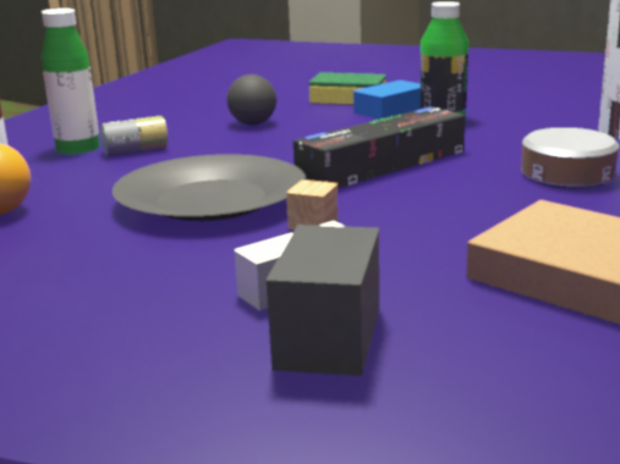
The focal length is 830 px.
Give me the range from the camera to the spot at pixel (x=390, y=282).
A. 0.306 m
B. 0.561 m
B. 0.561 m
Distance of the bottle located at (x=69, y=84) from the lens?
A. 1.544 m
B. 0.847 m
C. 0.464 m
B. 0.847 m
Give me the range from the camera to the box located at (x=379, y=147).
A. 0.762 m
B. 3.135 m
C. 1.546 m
A. 0.762 m
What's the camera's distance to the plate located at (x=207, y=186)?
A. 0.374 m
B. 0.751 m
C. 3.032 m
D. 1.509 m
B. 0.751 m
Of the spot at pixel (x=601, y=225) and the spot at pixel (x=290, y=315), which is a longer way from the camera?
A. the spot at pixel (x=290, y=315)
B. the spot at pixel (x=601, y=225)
B. the spot at pixel (x=601, y=225)
